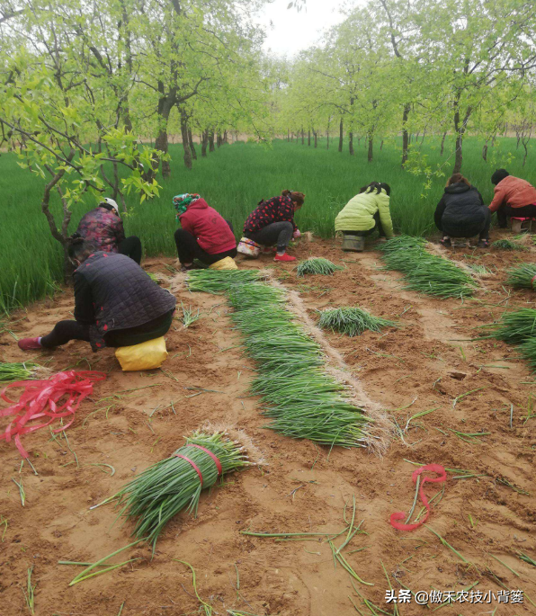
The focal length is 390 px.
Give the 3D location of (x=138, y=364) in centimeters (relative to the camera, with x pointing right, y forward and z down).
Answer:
(-90, 271, 39)

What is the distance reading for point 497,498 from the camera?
1.63 metres

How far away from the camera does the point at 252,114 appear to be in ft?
27.0

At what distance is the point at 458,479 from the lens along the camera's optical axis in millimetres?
1738

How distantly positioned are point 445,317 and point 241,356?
1.87 meters

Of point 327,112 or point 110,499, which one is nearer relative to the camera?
point 110,499

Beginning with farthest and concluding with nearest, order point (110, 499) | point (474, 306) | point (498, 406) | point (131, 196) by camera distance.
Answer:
point (131, 196), point (474, 306), point (498, 406), point (110, 499)

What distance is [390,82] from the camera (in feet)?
28.8

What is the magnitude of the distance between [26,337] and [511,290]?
4.45 m

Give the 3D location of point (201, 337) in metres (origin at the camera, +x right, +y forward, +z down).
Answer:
(-0.55, 3.25, 0.25)

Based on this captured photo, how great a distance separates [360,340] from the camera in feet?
10.1

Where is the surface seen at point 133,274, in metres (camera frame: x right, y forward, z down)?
(-0.92, 2.68, -0.23)

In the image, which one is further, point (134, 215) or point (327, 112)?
point (327, 112)

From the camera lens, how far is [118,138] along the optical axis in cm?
247

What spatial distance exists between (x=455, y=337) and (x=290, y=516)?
2137mm

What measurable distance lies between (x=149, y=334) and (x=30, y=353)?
40.3 inches

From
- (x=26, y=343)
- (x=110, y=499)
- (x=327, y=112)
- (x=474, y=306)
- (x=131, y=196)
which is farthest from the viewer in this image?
(x=327, y=112)

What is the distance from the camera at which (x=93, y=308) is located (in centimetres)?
280

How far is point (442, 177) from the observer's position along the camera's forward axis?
848 cm

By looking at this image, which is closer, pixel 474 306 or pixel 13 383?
pixel 13 383

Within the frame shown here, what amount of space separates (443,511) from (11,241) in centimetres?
474

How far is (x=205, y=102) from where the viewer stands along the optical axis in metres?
8.89

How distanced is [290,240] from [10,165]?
12556 millimetres
